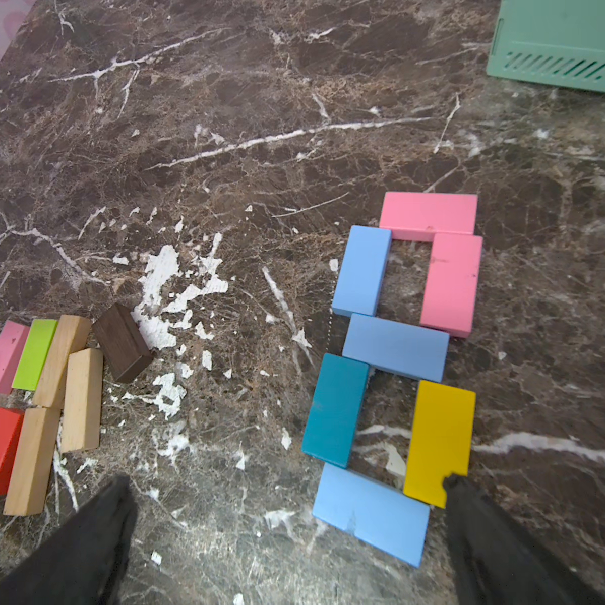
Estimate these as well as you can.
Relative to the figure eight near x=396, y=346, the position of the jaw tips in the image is lower.
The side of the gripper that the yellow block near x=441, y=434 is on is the right.
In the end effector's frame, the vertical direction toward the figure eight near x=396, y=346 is down.
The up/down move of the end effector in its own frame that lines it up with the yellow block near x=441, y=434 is 59 mm down.
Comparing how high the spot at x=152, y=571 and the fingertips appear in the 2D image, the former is lower.
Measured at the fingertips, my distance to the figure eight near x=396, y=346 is 138 mm.
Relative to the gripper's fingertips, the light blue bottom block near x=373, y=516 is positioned 47 mm right, 95 mm down and 57 mm forward.
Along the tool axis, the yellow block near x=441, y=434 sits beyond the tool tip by 78 mm.
